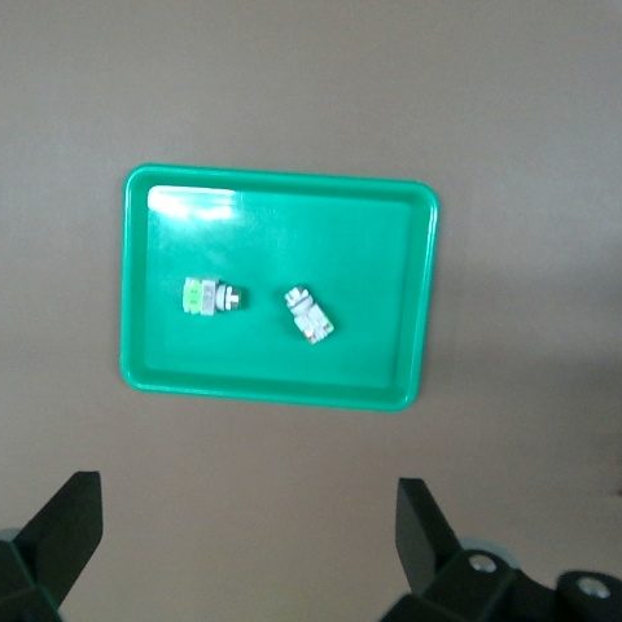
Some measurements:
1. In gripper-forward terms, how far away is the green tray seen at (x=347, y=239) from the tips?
Around 40.9 centimetres forward.
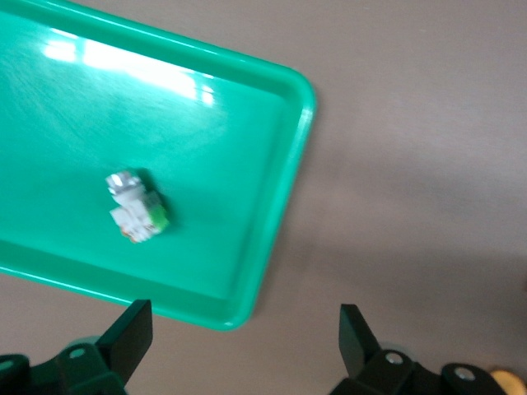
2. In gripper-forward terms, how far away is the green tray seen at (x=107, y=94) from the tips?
Around 13.2 centimetres forward.
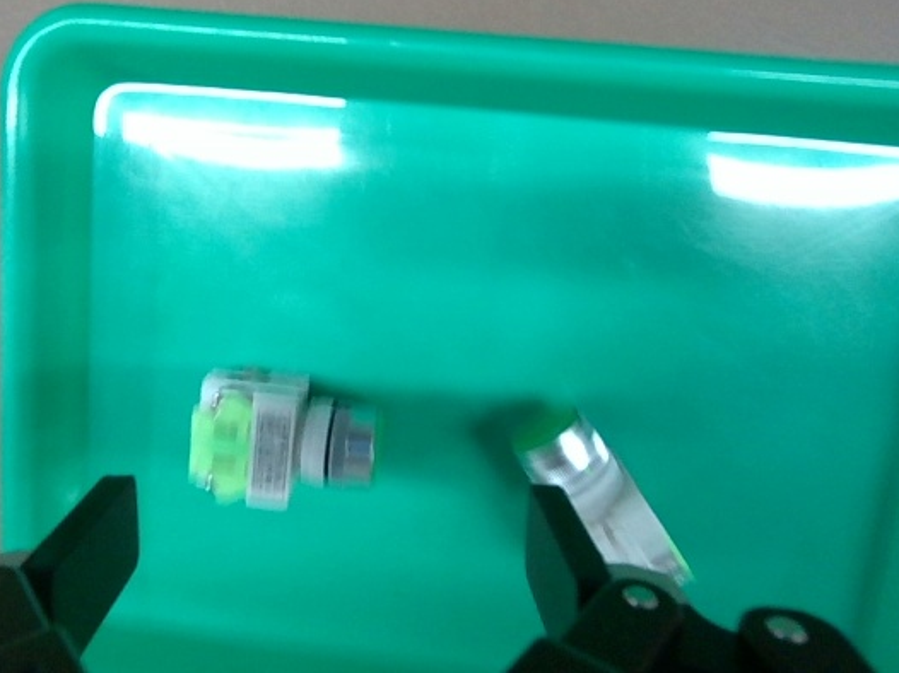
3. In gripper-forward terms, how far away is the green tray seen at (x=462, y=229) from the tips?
Around 7.5 centimetres forward.
